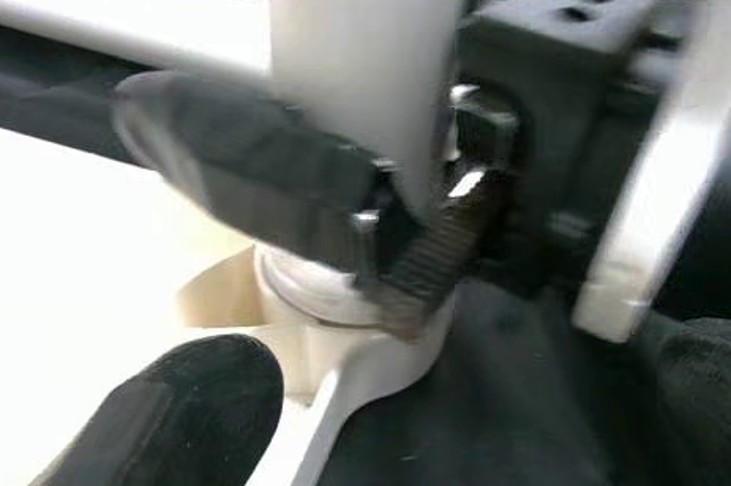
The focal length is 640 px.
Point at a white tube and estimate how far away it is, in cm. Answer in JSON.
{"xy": [363, 0], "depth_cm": 10.2}
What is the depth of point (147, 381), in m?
0.074
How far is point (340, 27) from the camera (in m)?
0.106
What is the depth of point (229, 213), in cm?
11.1
